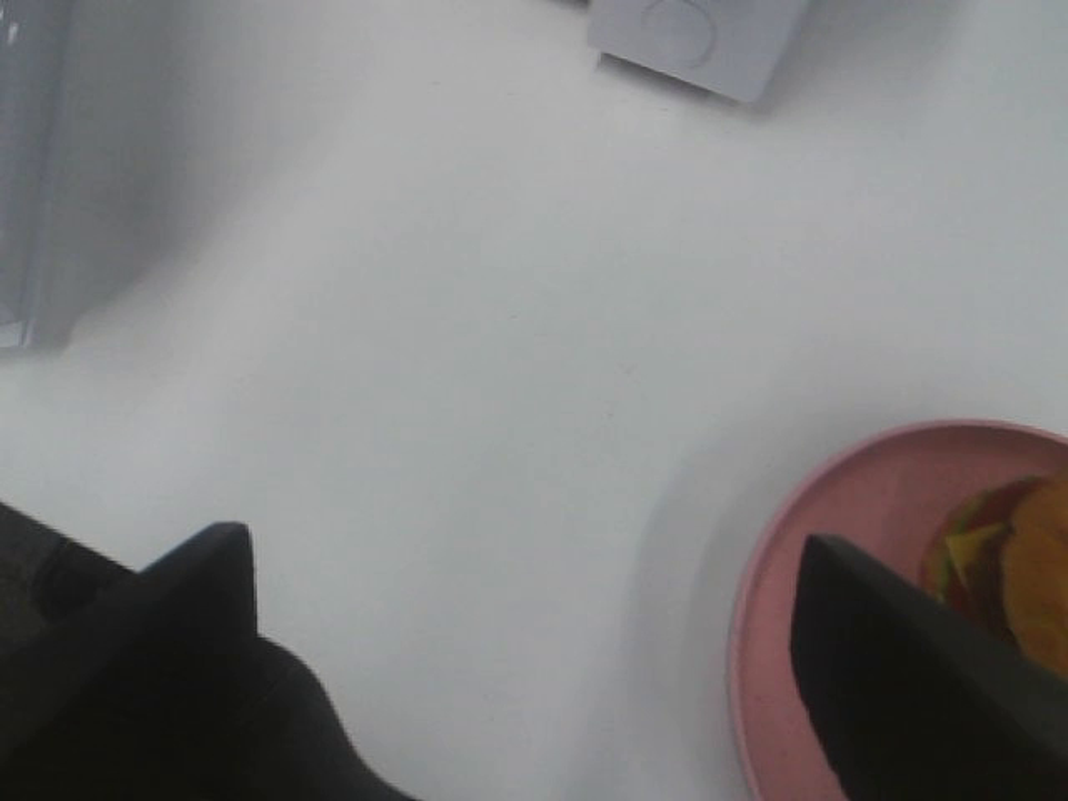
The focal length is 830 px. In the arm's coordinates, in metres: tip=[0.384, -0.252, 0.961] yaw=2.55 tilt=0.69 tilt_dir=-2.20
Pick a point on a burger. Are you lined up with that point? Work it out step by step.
Burger: pixel (1022, 561)
Where the gripper would land if it went straight down: (516, 656)
Offset right in the image ≈ 0.152 m
Offset up in the image ≈ 0.027 m
Image right, in the arm's axes = (cos(yaw), sin(yaw)) = (cos(2.55), sin(2.55)) = (-0.830, 0.558)
Image up, in the arm's axes = (-sin(yaw), cos(yaw)) = (-0.558, -0.830)
Move = offset right × image right + offset up × image up = 0.152 × (-0.830, 0.558) + 0.027 × (-0.558, -0.830) = (-0.141, 0.062) m
New position = tip + move = (0.384, -0.252) + (-0.141, 0.062) = (0.243, -0.190) m
Length of the move = √((-0.141)² + 0.062²) = 0.154 m
Lined up (within 0.02 m)? 0.154 ≥ 0.02, so no
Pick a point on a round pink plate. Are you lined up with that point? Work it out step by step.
Round pink plate: pixel (885, 498)
Where the gripper would land if it went straight down: (516, 656)
Offset right in the image ≈ 0.140 m
Offset up in the image ≈ 0.057 m
Image right, in the arm's axes = (cos(yaw), sin(yaw)) = (cos(2.55), sin(2.55)) = (-0.830, 0.558)
Image up, in the arm's axes = (-sin(yaw), cos(yaw)) = (-0.558, -0.830)
Move = offset right × image right + offset up × image up = 0.140 × (-0.830, 0.558) + 0.057 × (-0.558, -0.830) = (-0.148, 0.031) m
New position = tip + move = (0.384, -0.252) + (-0.148, 0.031) = (0.236, -0.221) m
Length of the move = √((-0.148)² + 0.031²) = 0.151 m
Lined up (within 0.02 m)? 0.151 ≥ 0.02, so no
